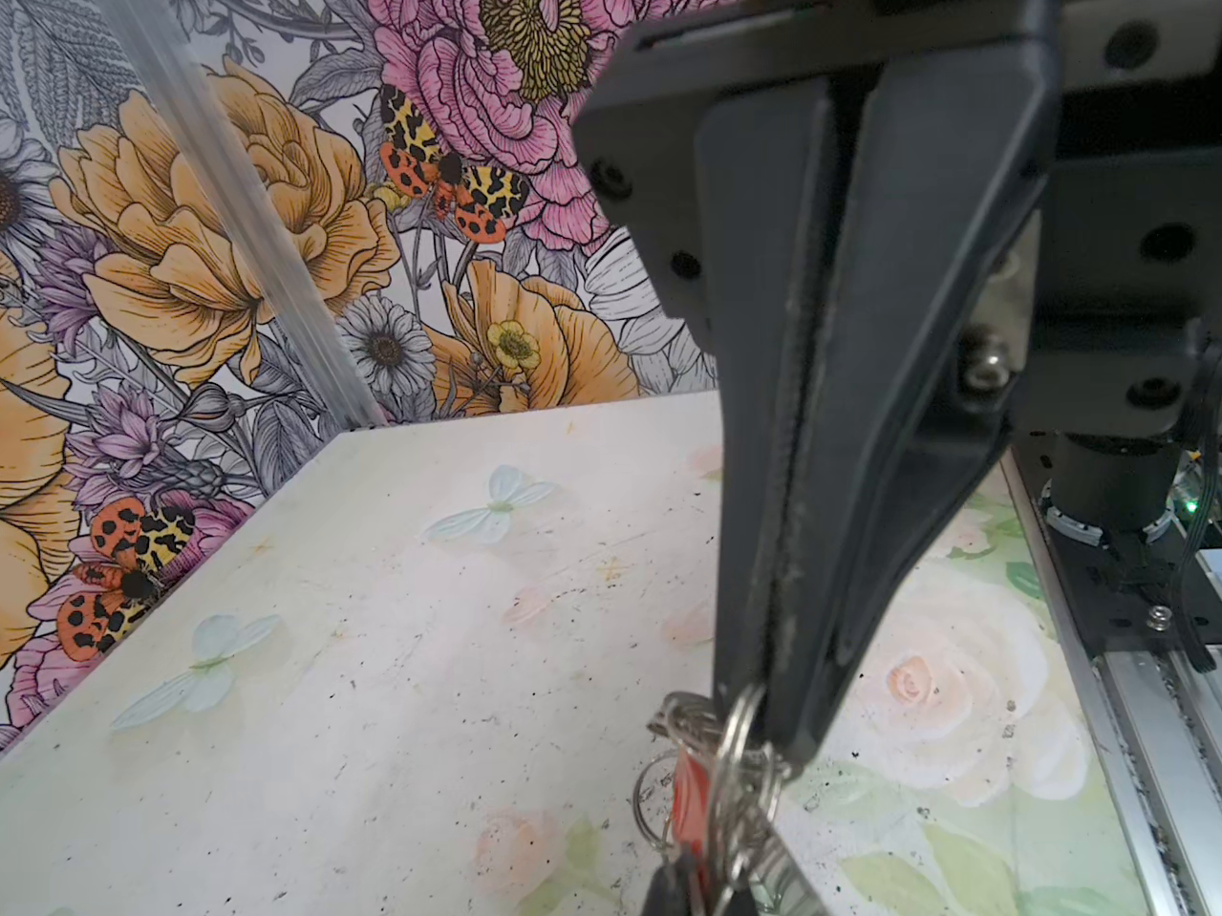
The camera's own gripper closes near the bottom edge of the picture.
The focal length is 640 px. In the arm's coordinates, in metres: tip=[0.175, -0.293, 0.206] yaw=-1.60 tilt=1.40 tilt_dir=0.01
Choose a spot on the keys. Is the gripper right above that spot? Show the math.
Keys: pixel (691, 820)
Where the gripper would land: (694, 909)
Offset right in the picture ~ 0.003 m
Offset up in the picture ~ 0.004 m
Picture right, in the arm's axes = (cos(yaw), sin(yaw)) = (cos(-1.60), sin(-1.60)) = (-0.029, -1.000)
Picture up, in the arm's axes = (-sin(yaw), cos(yaw)) = (1.000, -0.029)
Move = offset right * picture right + offset up * picture up = 0.003 * (-0.029, -1.000) + 0.004 * (1.000, -0.029) = (0.004, -0.003) m
Goal = tip + move = (0.175, -0.293) + (0.004, -0.003) = (0.179, -0.296) m
Length of the move = sqrt(0.004**2 + (-0.003)**2) = 0.005 m
Lined up (within 0.02 m)? 0.005 < 0.02, so yes
